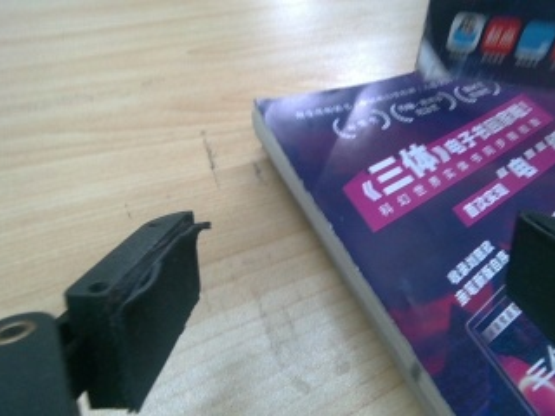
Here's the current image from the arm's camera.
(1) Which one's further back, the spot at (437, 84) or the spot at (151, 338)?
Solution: the spot at (437, 84)
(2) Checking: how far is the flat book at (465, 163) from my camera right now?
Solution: approx. 16.3 cm
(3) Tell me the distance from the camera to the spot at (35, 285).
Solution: approx. 15.8 cm
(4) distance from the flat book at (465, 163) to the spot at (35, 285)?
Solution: approx. 18.8 cm
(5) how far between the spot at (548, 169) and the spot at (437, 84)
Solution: approx. 7.3 cm
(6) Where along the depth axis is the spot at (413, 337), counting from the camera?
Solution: approx. 11.6 cm
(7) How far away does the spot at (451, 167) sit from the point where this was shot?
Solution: approx. 16.2 cm
